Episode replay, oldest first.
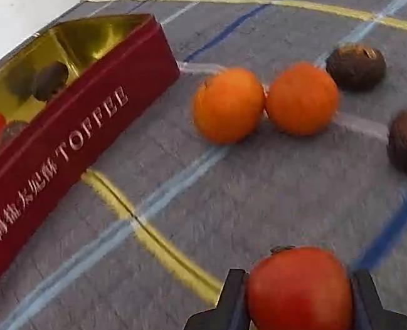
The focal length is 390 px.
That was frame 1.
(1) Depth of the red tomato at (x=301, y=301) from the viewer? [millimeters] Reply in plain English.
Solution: Along the camera's viewing axis, the red tomato at (x=301, y=301) is 97 mm out.
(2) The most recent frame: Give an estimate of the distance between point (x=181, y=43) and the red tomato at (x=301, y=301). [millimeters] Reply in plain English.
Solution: Measured in 3D, the distance from point (x=181, y=43) to the red tomato at (x=301, y=301) is 271 mm.
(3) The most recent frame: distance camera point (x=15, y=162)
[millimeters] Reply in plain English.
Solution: Point (x=15, y=162) lies at roughly 201 mm from the camera.
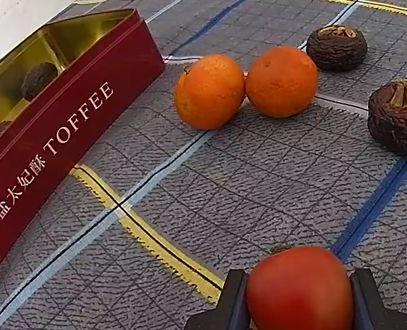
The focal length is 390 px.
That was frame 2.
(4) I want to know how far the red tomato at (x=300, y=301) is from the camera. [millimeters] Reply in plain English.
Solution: In camera coordinates, the red tomato at (x=300, y=301) has a depth of 97 mm.
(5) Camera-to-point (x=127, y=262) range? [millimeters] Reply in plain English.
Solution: Looking through the camera, point (x=127, y=262) is about 168 mm away.
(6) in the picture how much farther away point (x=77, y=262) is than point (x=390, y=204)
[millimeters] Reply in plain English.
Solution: Subtracting the depth of point (x=390, y=204) from that of point (x=77, y=262) gives 36 mm.
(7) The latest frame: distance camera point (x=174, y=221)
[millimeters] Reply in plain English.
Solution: The distance from the camera to point (x=174, y=221) is 173 mm.
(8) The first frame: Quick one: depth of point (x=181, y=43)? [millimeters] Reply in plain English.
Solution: Point (x=181, y=43) appears at a camera distance of 324 mm.
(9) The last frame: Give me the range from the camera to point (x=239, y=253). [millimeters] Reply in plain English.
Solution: From the lens, point (x=239, y=253) is about 147 mm away.
